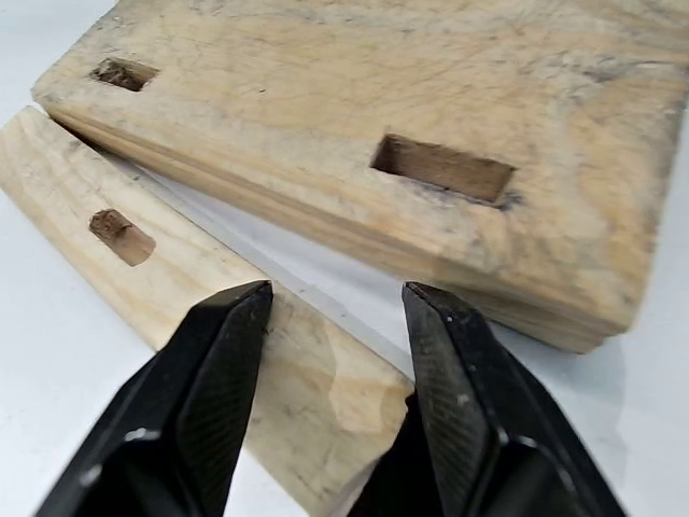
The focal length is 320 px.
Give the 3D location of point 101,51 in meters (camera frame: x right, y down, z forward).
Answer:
(-0.118, -0.109, 0.156)

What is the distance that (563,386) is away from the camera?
0.10 metres

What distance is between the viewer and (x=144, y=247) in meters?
0.12

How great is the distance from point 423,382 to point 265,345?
4.5cm

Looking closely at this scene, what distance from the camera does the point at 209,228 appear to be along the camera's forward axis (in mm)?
141

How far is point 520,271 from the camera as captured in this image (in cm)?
7.5

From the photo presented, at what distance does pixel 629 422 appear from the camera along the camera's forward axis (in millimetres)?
90

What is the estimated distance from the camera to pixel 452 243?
0.270ft

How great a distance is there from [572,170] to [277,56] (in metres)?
0.11

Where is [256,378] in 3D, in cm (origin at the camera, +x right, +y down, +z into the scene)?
(-2.3, 2.6, 8.3)

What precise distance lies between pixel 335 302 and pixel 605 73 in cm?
10.6

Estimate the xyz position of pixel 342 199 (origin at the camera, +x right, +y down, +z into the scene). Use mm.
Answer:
(-1, -22, 96)

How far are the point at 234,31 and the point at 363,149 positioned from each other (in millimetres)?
93

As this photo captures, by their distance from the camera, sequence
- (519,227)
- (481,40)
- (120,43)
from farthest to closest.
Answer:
1. (120,43)
2. (481,40)
3. (519,227)

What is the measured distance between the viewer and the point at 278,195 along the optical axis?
0.11m

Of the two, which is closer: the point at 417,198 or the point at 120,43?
the point at 417,198

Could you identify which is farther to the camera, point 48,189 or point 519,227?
point 48,189

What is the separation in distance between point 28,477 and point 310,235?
0.13m

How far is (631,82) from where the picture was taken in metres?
0.09

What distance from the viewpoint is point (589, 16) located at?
103 millimetres

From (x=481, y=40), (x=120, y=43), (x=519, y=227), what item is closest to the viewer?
(x=519, y=227)

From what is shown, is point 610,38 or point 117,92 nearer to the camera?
point 610,38

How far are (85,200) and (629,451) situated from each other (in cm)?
20.3
